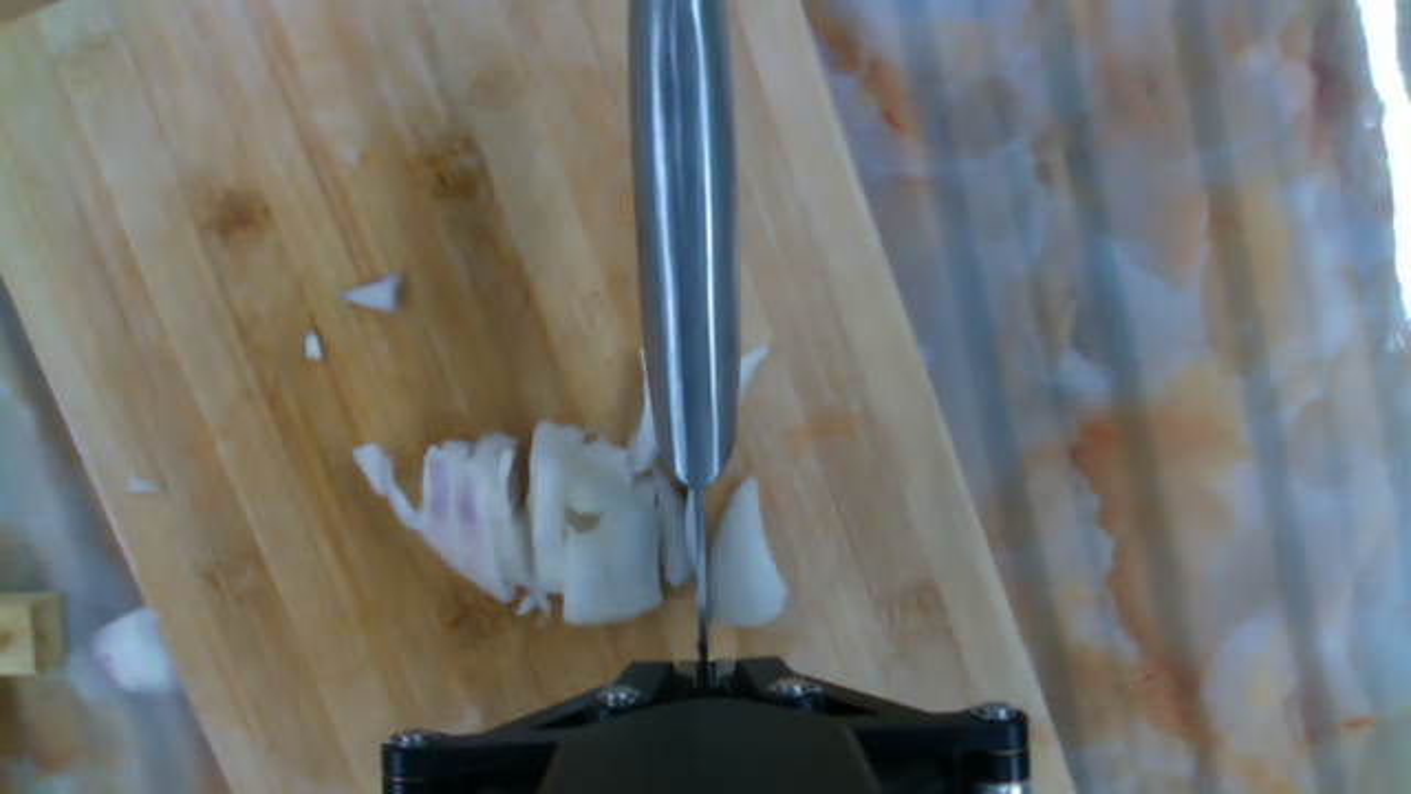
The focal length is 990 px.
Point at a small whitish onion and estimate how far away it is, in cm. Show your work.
Position in the image: (746, 583)
Opposite edges: (724, 514), (756, 624)
Size in the image = √((756 − 724)² + (624 − 514)²) = 115 px
Real size ≈ 3.4 cm
Depth = focal length × real size / size in the image = 990 × 3.4 / 115 = 29.3 cm
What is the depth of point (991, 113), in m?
0.297
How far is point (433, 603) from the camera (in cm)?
29.3
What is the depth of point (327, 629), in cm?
29.4
